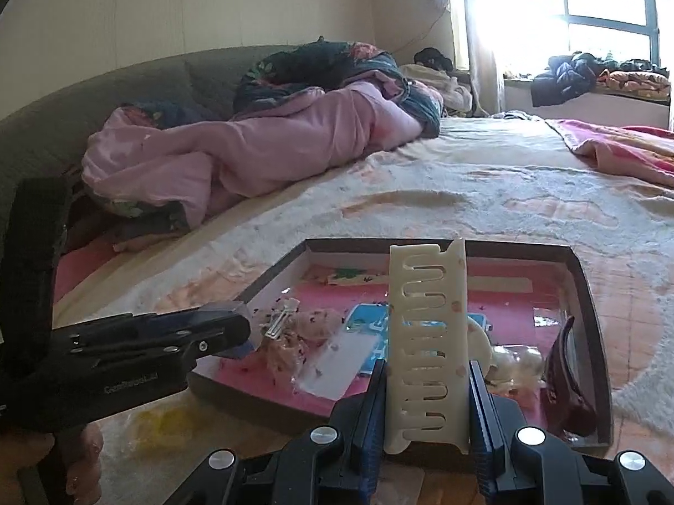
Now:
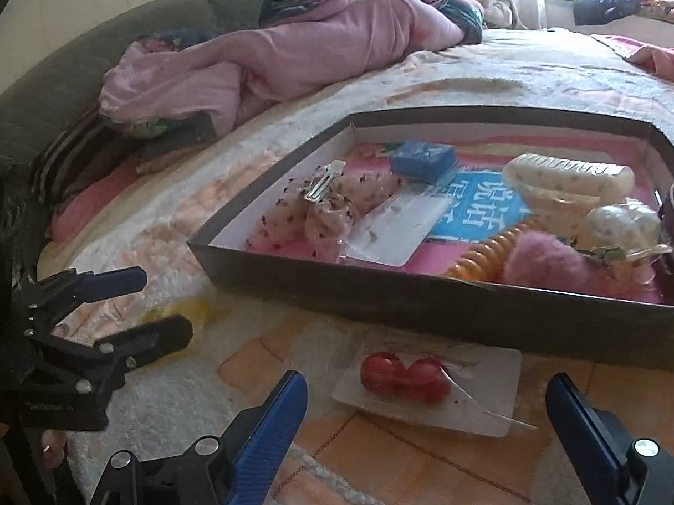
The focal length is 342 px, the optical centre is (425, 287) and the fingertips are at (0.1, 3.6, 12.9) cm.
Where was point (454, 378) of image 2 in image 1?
[376, 487]
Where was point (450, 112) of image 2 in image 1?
[392, 244]
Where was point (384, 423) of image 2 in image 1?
out of view
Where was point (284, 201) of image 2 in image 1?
[249, 330]
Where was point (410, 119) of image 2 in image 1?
[358, 248]
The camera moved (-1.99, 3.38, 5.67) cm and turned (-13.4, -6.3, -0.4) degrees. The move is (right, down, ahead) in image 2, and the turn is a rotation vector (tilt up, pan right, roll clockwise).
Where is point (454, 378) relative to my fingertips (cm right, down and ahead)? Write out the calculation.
Match in image 1: (376, 487)
Lens distortion: too large to triangulate
Depth by eye ~ 12.3 cm
Right of the camera = (x - centre x) * depth / focal length = (454 - 425) * 12.3 / 342 = 1.0 cm
Down from the camera = (y - centre y) * depth / focal length = (378 - 287) * 12.3 / 342 = 3.3 cm
Offset = (right, down, depth) - fingertips = (1.0, 3.3, 12.3) - (0.1, 3.6, 12.9) = (0.9, -0.3, -0.6) cm
Would closing now pinch that exact spot? yes
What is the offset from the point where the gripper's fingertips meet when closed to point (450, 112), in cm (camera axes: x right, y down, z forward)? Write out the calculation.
Match in image 1: (392, 244)
Lens distortion: too large to triangulate
Depth by eye ~ 28.7 cm
Right of the camera ~ 2.3 cm
Down from the camera ~ -16.3 cm
Offset = (right, down, depth) - fingertips = (2.3, -16.3, 28.7) - (0.1, 3.6, 12.9) = (2.2, -19.9, 15.8) cm
Would closing now pinch that exact spot? no
